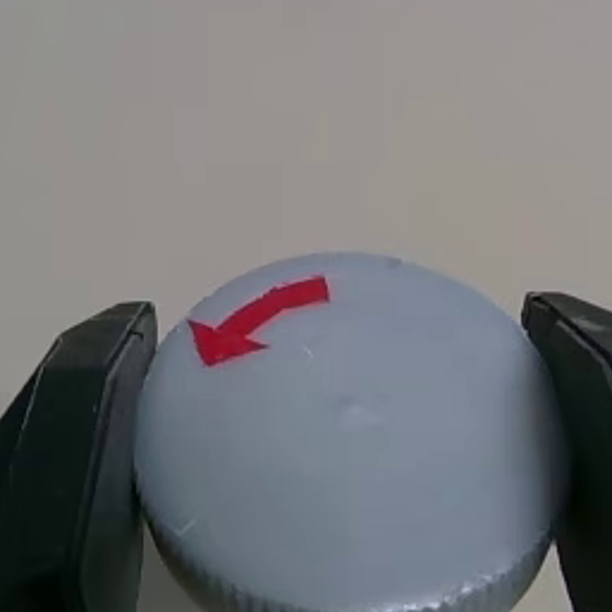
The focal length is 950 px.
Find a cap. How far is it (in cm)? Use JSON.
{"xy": [350, 448], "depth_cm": 10.0}
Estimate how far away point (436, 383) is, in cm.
10.6
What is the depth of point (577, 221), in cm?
20.5
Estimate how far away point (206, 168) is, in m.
0.23
